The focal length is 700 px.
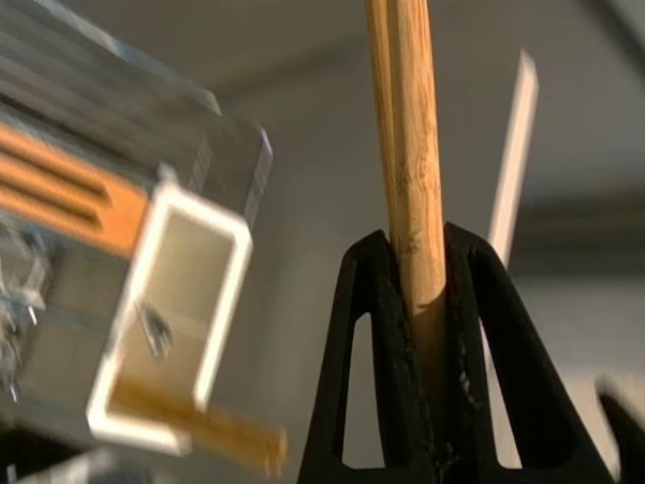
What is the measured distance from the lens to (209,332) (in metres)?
0.499

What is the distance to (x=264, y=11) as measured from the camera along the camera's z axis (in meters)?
0.544

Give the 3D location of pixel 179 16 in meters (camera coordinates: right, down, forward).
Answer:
(-0.112, -0.177, 0.570)

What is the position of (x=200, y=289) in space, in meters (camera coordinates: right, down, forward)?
(-0.088, 0.035, 0.507)

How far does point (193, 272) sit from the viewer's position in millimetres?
507

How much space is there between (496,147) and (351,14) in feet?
0.591

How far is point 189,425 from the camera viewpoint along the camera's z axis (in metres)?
0.469

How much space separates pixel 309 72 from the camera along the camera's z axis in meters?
0.583

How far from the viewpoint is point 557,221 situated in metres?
0.797

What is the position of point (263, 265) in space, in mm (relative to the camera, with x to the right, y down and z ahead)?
(-45, 19, 540)

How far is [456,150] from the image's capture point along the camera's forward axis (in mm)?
431

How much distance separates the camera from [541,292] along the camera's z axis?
2.619 ft

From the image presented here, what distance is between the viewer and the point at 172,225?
19.52 inches
